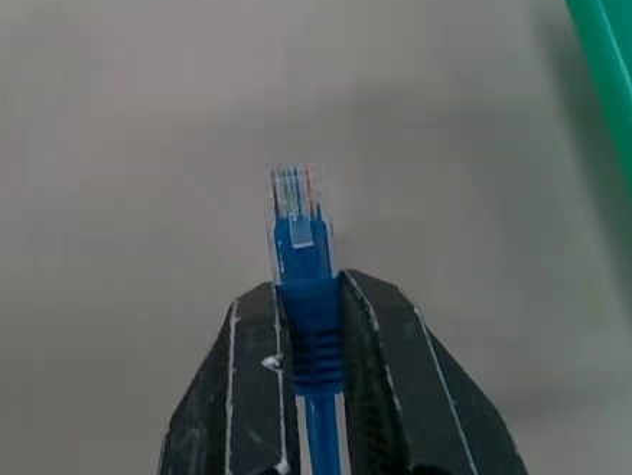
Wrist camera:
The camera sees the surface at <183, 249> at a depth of 119 mm.
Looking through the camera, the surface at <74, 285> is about 115 mm away.
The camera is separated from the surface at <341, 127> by 131 mm.
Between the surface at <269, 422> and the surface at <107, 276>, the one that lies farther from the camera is the surface at <107, 276>.
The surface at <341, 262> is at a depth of 122 mm.
